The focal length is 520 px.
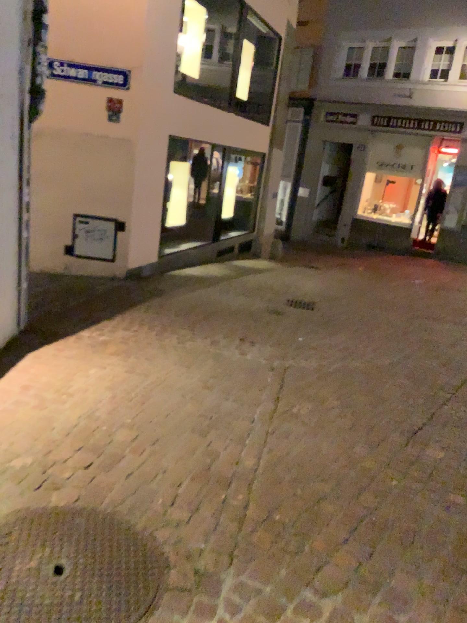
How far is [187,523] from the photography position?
2.09 m

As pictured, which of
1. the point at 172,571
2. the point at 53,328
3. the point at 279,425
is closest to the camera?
the point at 172,571

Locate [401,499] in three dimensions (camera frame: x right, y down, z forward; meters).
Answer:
(0.77, 0.89, 2.38)

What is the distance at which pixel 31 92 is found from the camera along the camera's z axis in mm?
3648

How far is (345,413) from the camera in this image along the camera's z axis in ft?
11.0

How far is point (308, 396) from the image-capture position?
362 cm

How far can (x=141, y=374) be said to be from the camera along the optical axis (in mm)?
3643

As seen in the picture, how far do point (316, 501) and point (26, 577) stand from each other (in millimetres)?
1217

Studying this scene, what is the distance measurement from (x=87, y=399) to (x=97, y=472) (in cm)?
82

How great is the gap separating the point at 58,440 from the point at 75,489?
1.42ft

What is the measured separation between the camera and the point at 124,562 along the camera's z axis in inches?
72.1

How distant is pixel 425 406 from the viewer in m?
3.55

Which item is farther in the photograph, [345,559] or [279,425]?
[279,425]

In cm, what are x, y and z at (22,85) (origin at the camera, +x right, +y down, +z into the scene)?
(-143, -148, 352)

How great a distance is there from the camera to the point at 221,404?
10.9ft

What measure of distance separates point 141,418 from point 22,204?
1911 mm

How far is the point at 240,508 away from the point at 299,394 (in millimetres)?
1512

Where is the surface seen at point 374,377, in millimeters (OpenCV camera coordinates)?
(1121, 573, 4105)

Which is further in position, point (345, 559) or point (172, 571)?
point (345, 559)

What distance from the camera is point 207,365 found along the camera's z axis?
405cm

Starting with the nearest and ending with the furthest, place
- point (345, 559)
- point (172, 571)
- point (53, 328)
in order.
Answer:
point (172, 571)
point (345, 559)
point (53, 328)

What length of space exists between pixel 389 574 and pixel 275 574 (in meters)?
0.42
